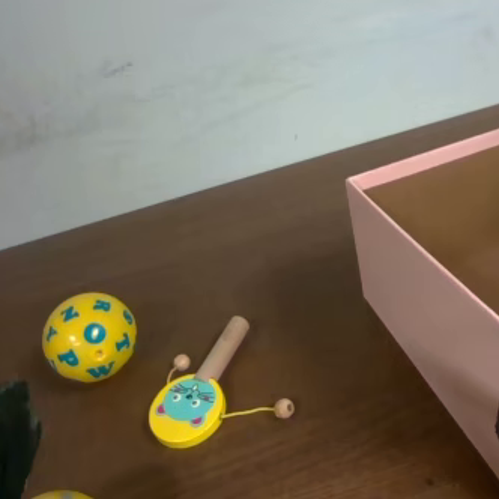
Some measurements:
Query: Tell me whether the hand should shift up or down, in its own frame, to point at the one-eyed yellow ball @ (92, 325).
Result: Down.
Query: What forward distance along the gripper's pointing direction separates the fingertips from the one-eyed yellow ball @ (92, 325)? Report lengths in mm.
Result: 197 mm.
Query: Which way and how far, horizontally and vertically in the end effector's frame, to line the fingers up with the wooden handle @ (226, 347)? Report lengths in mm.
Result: Left 32 mm and down 155 mm.
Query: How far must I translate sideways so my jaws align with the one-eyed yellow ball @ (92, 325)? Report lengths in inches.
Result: Left 4.8 in.
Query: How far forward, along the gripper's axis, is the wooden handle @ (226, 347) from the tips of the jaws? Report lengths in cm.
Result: 20.3 cm.
